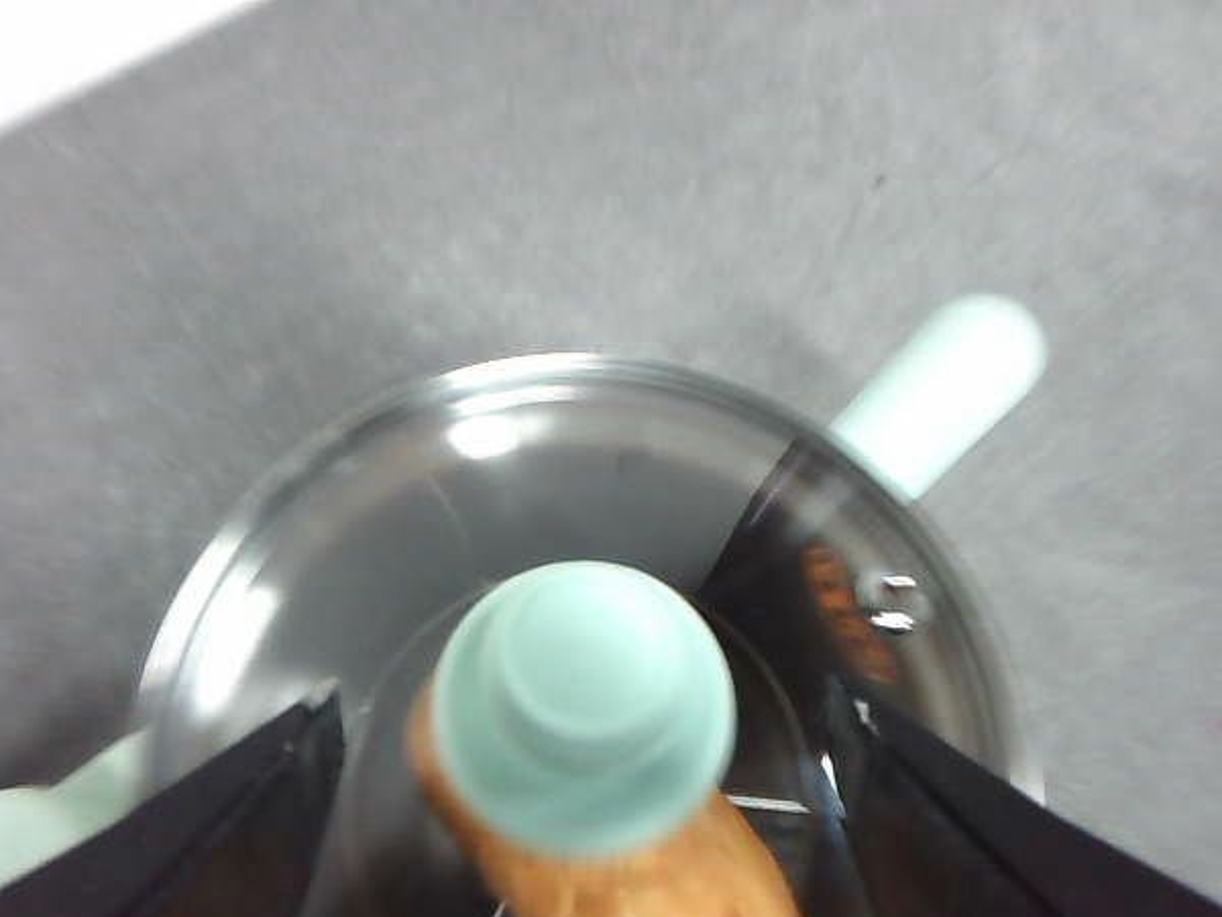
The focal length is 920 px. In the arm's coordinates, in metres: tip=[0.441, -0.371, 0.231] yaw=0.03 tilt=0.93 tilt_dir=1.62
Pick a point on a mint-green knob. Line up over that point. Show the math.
Mint-green knob: pixel (585, 706)
Where the gripper would land: (594, 727)
Offset right in the image ≈ -0.001 m
Offset up in the image ≈ 0.002 m
Image right, in the arm's axes = (cos(yaw), sin(yaw)) = (cos(0.03), sin(0.03)) = (1.000, 0.030)
Image up, in the arm's axes = (-sin(yaw), cos(yaw)) = (-0.030, 1.000)
Move = offset right * image right + offset up * image up = -0.001 * (1.000, 0.030) + 0.002 * (-0.030, 1.000) = (-0.001, 0.002) m
New position = tip + move = (0.441, -0.371) + (-0.001, 0.002) = (0.440, -0.369) m
Distance to move = sqrt((-0.001)^2 + 0.002^2) = 0.002 m
Lined up before moving (within 0.02 m)? 0.002 < 0.02, so yes
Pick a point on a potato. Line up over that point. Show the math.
Potato: pixel (624, 899)
Where the gripper would land: (594, 727)
Offset right in the image ≈ 0.004 m
Offset up in the image ≈ -0.014 m
Image right, in the arm's axes = (cos(yaw), sin(yaw)) = (cos(0.03), sin(0.03)) = (1.000, 0.030)
Image up, in the arm's axes = (-sin(yaw), cos(yaw)) = (-0.030, 1.000)
Move = offset right * image right + offset up * image up = 0.004 * (1.000, 0.030) + (-0.014) * (-0.030, 1.000) = (0.004, -0.014) m
New position = tip + move = (0.441, -0.371) + (0.004, -0.014) = (0.445, -0.385) m
Distance to move = sqrt(0.004^2 + (-0.014)^2) = 0.015 m
Lined up before moving (within 0.02 m)? 0.015 < 0.02, so yes
